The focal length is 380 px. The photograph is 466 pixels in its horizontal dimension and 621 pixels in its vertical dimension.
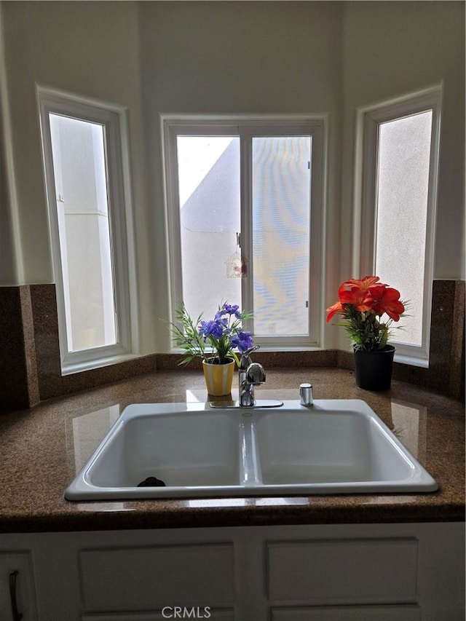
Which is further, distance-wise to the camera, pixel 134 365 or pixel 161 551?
pixel 134 365

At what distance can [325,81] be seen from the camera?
1.76 meters

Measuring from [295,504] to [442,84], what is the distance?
1.58 meters

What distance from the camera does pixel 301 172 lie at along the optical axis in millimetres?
1866

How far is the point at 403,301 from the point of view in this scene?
5.62ft

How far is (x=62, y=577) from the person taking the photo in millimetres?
871

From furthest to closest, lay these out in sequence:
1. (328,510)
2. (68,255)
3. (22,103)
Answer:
(68,255) → (22,103) → (328,510)

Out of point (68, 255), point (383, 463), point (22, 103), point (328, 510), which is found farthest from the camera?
point (68, 255)

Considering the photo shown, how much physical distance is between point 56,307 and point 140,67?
1.14 metres

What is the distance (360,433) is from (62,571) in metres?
0.95

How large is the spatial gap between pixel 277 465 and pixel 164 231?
3.82 feet

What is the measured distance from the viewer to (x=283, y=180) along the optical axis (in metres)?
1.87

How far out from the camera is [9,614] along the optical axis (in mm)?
874

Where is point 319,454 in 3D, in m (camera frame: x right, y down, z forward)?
(0.30, 0.50, 1.33)

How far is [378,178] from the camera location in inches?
69.5

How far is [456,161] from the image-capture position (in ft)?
4.72

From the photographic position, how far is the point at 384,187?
1.75 metres

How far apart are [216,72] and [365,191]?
2.86 feet

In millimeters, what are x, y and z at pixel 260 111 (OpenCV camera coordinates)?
(126, -920, 1768)

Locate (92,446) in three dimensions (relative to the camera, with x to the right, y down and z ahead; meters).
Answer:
(-0.42, 0.41, 1.14)

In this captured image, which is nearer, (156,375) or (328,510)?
(328,510)

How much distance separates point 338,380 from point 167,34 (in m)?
1.73

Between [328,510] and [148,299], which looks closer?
[328,510]
